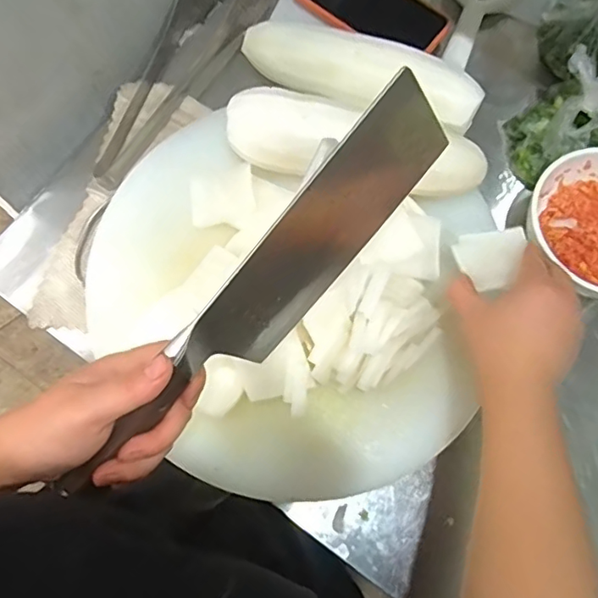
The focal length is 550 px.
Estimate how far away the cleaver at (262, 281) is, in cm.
33.4
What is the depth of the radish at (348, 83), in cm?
55.1
